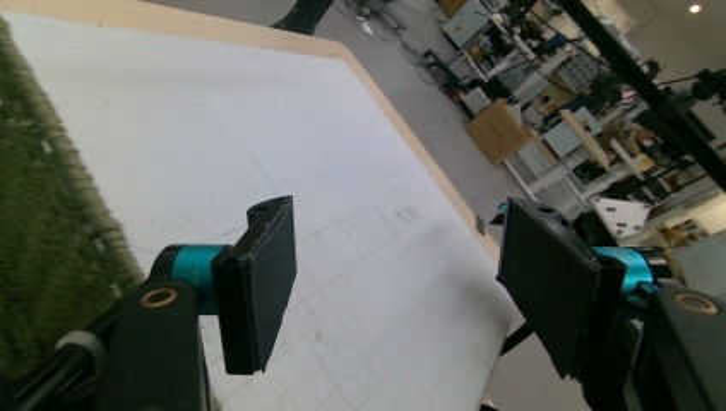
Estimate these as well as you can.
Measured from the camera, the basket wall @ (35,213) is 0.155 m away.
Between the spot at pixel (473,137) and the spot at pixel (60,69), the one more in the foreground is the spot at pixel (60,69).
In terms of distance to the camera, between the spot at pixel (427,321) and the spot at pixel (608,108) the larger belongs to the spot at pixel (608,108).
